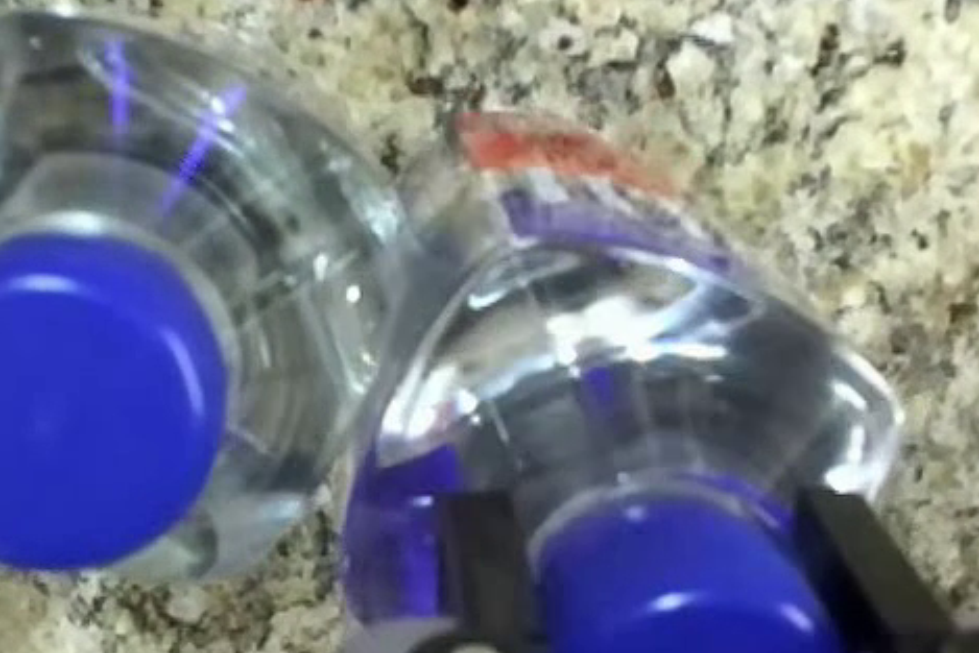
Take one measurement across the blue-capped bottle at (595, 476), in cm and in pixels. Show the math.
True span: about 5.3 cm
Edges: (359, 416), (789, 526)
Span in pixels = sqrt((789 - 359)^2 + (526 - 416)^2) = 444 px
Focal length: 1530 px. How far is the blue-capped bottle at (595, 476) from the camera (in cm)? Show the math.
Distance = focal length * true span / span in pixels = 1530 * 5.3 / 444 = 18.3 cm
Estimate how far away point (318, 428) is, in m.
0.18
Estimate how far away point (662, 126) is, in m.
0.31
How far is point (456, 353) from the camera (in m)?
0.18
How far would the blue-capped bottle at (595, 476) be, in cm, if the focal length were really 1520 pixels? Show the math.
Distance = focal length * true span / span in pixels = 1520 * 5.3 / 444 = 18.1 cm
